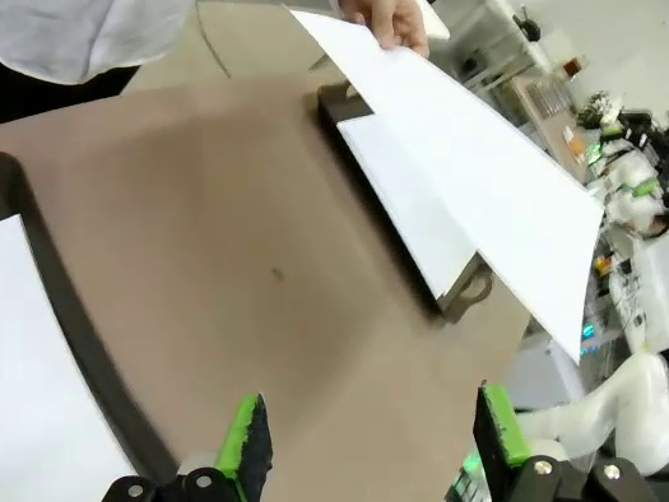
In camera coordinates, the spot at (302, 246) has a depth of 52.3 centimeters.
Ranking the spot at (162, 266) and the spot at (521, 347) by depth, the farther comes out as the spot at (521, 347).
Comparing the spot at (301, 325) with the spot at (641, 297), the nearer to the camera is the spot at (301, 325).
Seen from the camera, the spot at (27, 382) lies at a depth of 26.8 centimeters.
